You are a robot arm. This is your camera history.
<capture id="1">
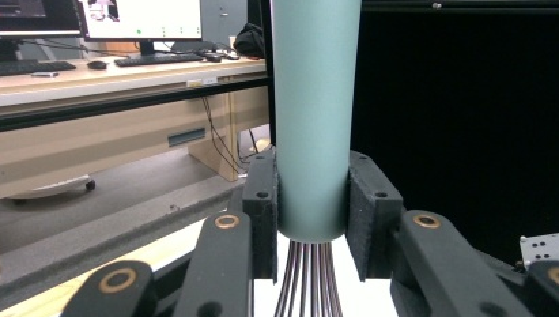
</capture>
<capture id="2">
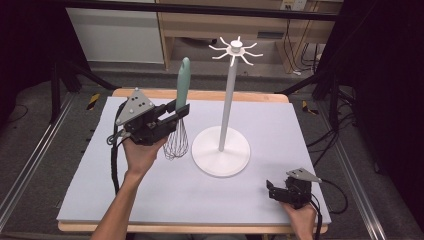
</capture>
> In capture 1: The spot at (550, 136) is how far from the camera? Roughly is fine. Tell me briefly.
The distance from the camera to the spot at (550, 136) is 724 millimetres.
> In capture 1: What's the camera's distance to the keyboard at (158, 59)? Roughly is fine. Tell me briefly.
The estimated depth of the keyboard at (158, 59) from the camera is 1508 millimetres.
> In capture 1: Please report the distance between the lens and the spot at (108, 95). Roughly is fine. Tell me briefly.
Measured from the camera, the spot at (108, 95) is 1183 millimetres away.
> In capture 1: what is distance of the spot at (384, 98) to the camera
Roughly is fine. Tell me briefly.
The z-distance from the camera to the spot at (384, 98) is 1026 millimetres.
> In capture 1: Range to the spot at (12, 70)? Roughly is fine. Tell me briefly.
Looking through the camera, the spot at (12, 70) is about 1181 millimetres away.
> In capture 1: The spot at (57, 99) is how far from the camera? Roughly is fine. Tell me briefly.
Relative to the camera, the spot at (57, 99) sits at a depth of 1078 millimetres.
